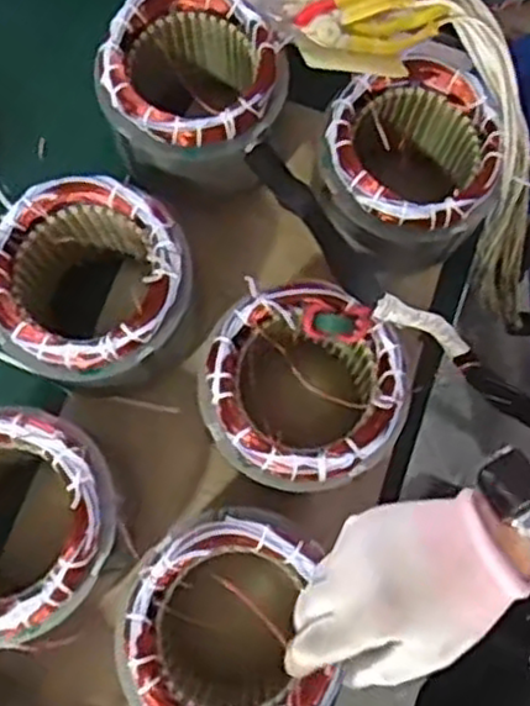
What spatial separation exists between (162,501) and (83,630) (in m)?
0.116

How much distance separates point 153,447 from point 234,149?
0.898 ft

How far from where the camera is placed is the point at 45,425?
0.604 meters

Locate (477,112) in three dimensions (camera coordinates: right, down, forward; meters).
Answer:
(0.175, -0.197, 0.657)

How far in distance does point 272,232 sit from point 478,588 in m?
0.407

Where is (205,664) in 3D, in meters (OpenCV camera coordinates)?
(-0.044, 0.242, 0.703)

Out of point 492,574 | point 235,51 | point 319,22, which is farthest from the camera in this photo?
point 235,51

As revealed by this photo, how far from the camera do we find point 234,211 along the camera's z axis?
78.4cm

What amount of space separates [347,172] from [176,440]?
0.287 meters

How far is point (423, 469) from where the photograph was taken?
151.9 cm

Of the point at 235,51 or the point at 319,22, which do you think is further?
the point at 235,51

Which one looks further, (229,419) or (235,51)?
(235,51)

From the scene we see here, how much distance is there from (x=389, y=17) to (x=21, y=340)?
35.1cm

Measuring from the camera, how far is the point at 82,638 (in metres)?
0.715

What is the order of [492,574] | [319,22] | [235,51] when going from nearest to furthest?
[492,574] → [319,22] → [235,51]

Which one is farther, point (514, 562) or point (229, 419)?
point (229, 419)

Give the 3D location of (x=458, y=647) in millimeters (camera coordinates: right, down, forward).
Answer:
(112, 167, 497)

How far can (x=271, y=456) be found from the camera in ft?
1.940

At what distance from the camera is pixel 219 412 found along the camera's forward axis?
60.9 cm

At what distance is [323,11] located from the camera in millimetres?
565

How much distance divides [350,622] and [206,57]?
1.645 feet

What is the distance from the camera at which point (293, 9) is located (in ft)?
1.962

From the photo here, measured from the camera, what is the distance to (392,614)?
485mm
